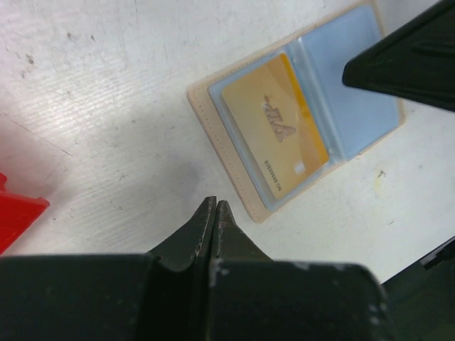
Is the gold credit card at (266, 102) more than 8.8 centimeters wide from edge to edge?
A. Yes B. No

B. No

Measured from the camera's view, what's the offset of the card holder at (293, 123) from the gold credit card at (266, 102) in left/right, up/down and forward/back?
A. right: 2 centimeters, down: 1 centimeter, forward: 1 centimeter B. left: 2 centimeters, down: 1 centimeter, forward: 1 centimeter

A. right: 2 centimeters, down: 1 centimeter, forward: 1 centimeter

